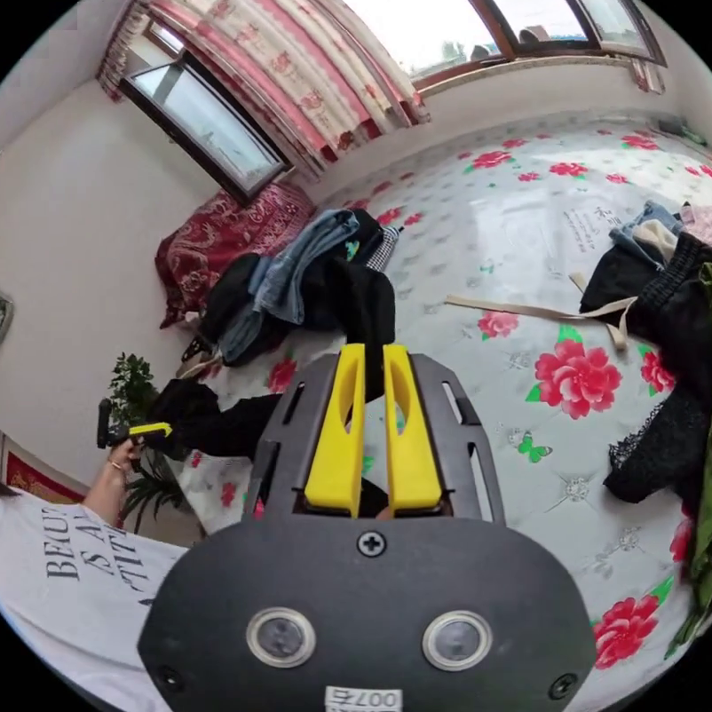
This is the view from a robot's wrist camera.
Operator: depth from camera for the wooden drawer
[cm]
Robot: This photo doesn't show any wooden drawer.
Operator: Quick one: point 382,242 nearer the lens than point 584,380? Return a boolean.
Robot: False
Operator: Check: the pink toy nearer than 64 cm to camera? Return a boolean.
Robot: The camera can't see the pink toy from here.
